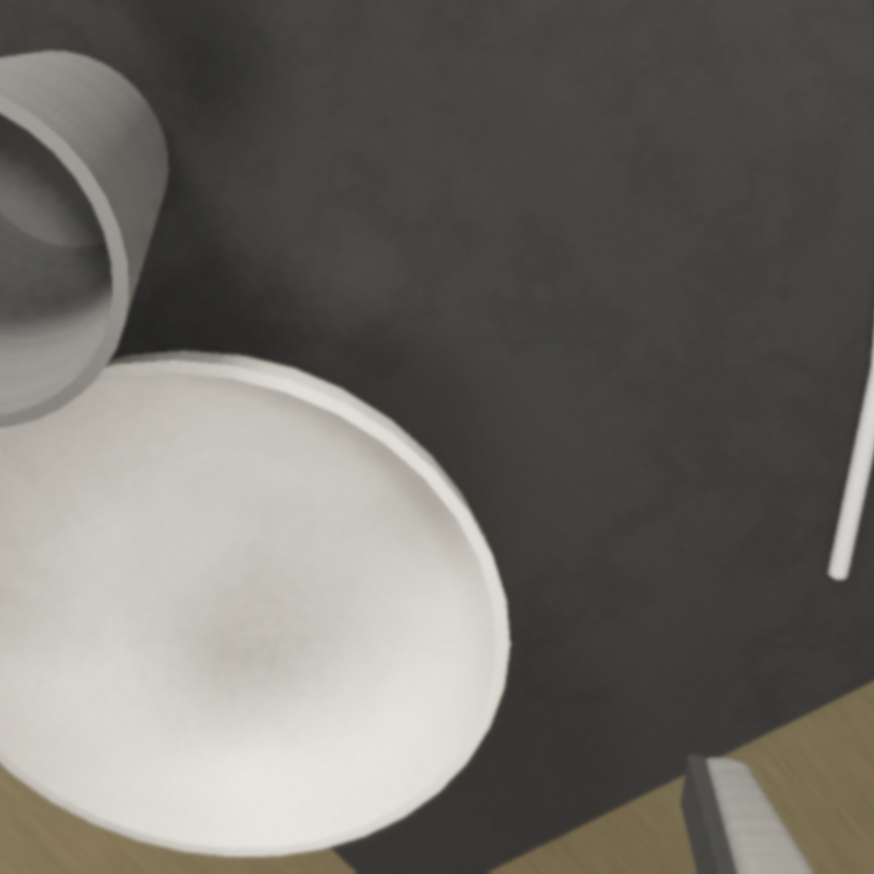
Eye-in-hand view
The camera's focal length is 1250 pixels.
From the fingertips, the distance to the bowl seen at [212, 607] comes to 10 in.
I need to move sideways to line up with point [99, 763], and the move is 3 in left.
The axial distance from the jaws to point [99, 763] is 7 in.
